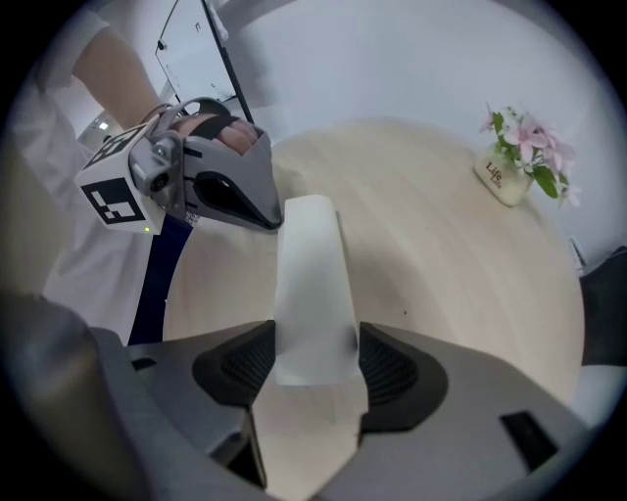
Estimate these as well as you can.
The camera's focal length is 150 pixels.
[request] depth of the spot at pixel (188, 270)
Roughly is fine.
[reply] About 17 centimetres from the camera.
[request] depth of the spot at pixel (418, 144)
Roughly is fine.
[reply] About 24 centimetres from the camera.
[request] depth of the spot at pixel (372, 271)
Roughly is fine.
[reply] About 14 centimetres from the camera.
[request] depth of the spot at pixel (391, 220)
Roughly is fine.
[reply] About 16 centimetres from the camera.
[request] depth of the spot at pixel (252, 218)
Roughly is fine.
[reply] About 14 centimetres from the camera.
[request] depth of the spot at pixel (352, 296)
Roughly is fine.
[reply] About 13 centimetres from the camera.
